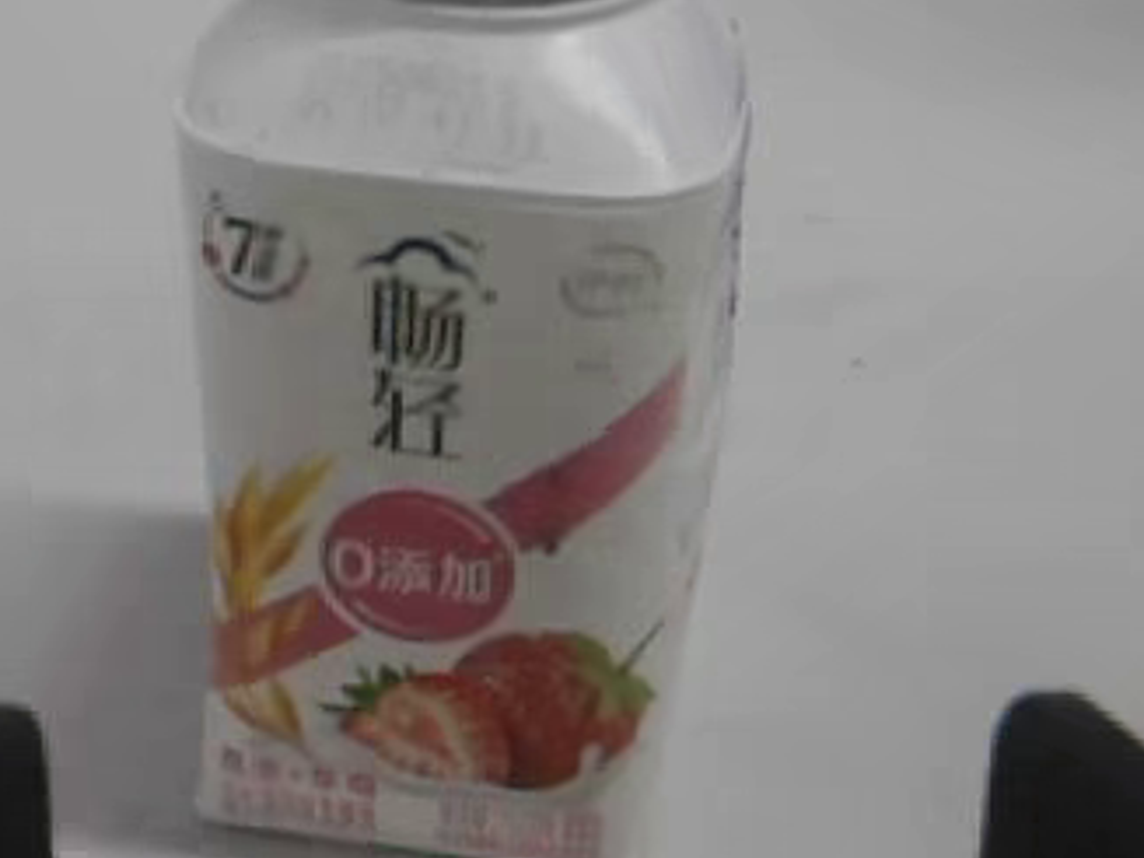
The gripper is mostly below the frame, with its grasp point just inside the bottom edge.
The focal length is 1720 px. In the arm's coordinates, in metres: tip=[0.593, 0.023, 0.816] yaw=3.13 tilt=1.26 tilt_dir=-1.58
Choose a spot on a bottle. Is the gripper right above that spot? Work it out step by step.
Bottle: at (467, 481)
Spot straight below the gripper: below the picture
Error right in the picture ≈ -0.005 m
Error up in the picture ≈ 0.051 m
Picture right, in the arm's axes = (cos(yaw), sin(yaw)) = (cos(3.13), sin(3.13)) = (-1.000, 0.012)
Picture up, in the arm's axes = (-sin(yaw), cos(yaw)) = (-0.012, -1.000)
Move = error right · picture right + error up · picture up = -0.005 · (-1.000, 0.012) + 0.051 · (-0.012, -1.000) = (0.004, -0.051) m
Target = tip + move = (0.593, 0.023) + (0.004, -0.051) = (0.597, -0.028) m
Distance to move = √(0.004² + (-0.051)²) = 0.051 m
Lined up (within 0.02 m)? 0.051 ≥ 0.02, so no
